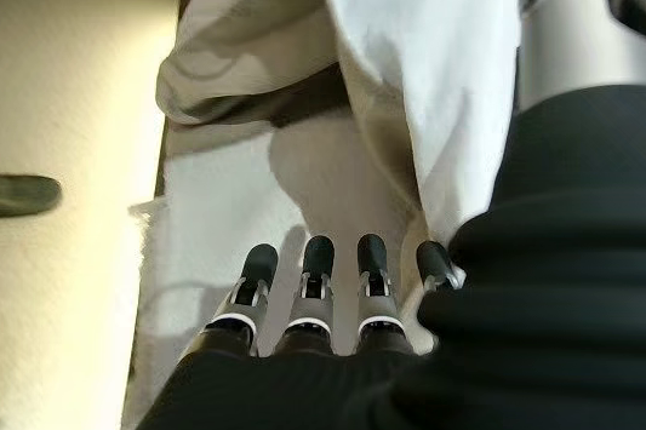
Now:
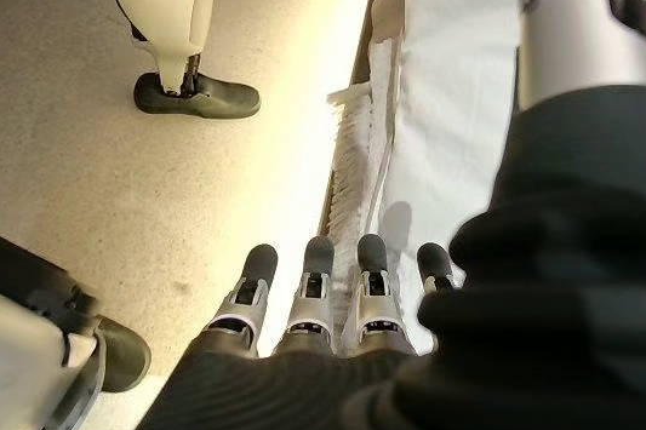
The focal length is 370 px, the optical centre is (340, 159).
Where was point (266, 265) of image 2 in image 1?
on the gripper
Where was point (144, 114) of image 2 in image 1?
out of view
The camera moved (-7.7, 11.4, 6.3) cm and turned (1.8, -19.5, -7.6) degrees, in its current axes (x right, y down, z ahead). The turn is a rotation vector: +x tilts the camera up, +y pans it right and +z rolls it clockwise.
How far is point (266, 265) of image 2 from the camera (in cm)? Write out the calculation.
Match in image 1: it moves with the camera, so can't triangulate
Estimated depth: about 13.1 cm
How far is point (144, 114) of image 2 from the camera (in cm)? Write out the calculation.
Match in image 1: out of view, so can't triangulate
Estimated depth: about 57.3 cm
